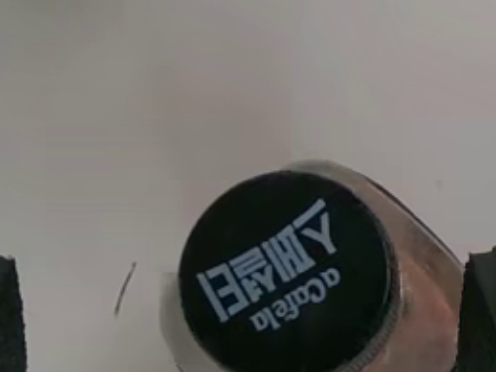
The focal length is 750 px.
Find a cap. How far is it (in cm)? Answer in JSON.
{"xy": [288, 267], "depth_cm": 13.5}
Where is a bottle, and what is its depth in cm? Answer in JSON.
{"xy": [311, 315], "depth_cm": 13.2}
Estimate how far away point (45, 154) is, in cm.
32.7
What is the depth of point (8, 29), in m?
0.346
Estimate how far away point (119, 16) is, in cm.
34.0
